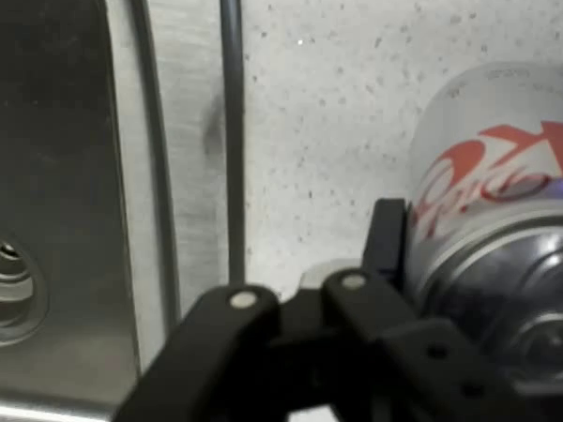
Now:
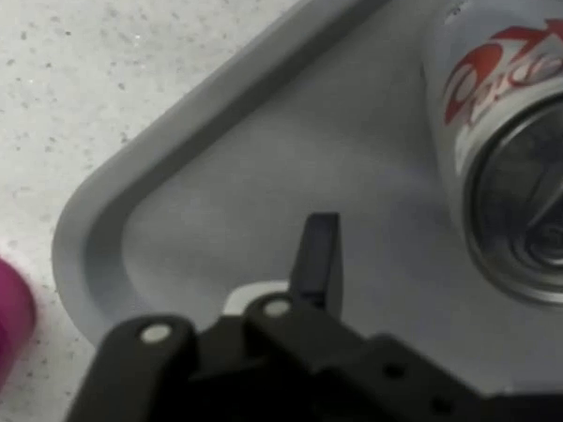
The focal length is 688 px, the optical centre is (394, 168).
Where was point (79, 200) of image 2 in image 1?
out of view
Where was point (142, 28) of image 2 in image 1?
out of view
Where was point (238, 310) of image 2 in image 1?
on the gripper
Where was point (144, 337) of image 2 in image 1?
on the gripper
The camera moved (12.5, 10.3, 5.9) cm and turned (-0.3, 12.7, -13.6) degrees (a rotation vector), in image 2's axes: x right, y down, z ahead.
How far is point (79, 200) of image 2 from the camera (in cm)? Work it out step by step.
Same point in image 1: out of view, so can't triangulate
Estimated depth ~ 24.9 cm
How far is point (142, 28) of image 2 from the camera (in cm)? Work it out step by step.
Same point in image 1: out of view, so can't triangulate
Estimated depth ~ 23.8 cm
